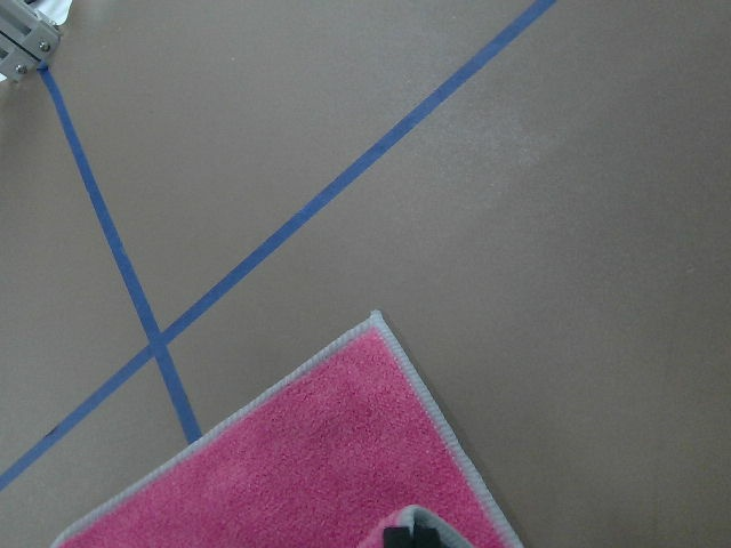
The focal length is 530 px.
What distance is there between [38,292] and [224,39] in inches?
9.64

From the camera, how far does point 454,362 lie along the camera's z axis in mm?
252

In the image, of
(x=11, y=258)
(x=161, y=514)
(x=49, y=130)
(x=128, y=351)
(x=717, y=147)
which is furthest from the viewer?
(x=49, y=130)

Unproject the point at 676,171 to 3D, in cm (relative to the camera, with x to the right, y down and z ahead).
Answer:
(14.2, -4.6, 24.0)

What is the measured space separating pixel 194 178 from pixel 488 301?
9.10 inches

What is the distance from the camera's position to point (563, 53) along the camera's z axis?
0.938ft

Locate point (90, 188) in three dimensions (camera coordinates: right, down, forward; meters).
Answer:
(-0.221, -0.067, 0.422)

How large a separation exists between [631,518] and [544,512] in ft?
0.105

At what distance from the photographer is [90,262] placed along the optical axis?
390mm

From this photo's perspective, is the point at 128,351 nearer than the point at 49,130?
Yes

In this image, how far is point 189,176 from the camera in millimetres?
378

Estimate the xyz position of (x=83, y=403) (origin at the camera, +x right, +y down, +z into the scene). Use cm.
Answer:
(-18.4, 8.6, 34.2)

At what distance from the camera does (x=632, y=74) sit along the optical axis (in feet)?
0.871

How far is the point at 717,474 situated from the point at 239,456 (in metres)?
0.214

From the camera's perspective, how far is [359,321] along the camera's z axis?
0.921 ft

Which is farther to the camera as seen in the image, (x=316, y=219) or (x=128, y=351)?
(x=128, y=351)

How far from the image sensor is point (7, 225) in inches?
17.86

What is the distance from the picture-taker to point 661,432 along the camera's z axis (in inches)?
8.19

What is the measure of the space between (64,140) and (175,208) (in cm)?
17.4

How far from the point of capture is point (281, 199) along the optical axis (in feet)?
1.094

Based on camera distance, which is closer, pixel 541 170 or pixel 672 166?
pixel 672 166

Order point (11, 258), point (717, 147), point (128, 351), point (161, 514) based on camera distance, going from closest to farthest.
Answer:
point (717, 147)
point (161, 514)
point (128, 351)
point (11, 258)

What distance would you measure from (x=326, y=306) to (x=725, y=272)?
7.39 inches
